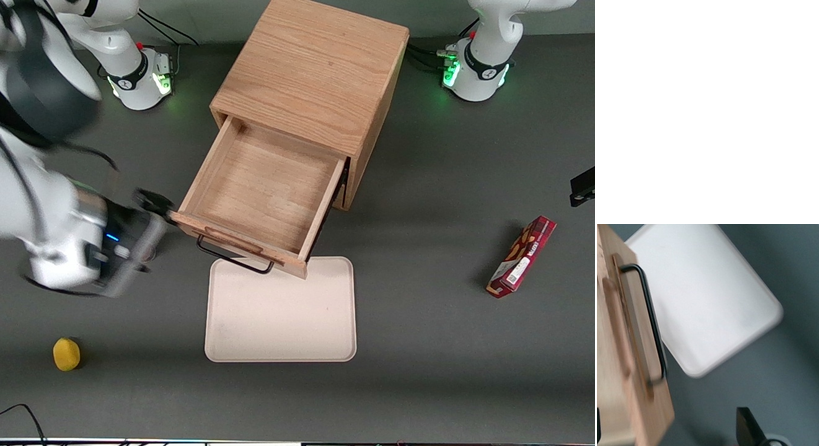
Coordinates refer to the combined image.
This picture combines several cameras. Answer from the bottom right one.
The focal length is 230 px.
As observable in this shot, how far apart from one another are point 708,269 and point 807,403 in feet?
1.262

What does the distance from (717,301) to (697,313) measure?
58mm

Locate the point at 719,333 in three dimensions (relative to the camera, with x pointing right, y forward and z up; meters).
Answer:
(0.026, 0.566, 0.004)

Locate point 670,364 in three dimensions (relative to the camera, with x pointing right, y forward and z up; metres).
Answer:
(-0.094, 0.577, -0.074)

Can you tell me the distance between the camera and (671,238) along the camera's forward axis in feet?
1.884

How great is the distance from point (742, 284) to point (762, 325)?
0.347ft

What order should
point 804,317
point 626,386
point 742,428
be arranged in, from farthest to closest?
1. point 804,317
2. point 626,386
3. point 742,428

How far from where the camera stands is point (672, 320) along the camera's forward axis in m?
0.575

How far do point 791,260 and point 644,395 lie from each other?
472 millimetres

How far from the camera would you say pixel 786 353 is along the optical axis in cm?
55.4

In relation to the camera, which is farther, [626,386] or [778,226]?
[778,226]

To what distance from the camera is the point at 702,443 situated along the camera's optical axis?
0.571m

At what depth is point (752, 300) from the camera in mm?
559

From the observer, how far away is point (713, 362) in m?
0.567

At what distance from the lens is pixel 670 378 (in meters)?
0.578

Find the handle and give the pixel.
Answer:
(653,325)

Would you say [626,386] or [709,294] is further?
[709,294]

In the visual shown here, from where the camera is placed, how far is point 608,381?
34.3 centimetres
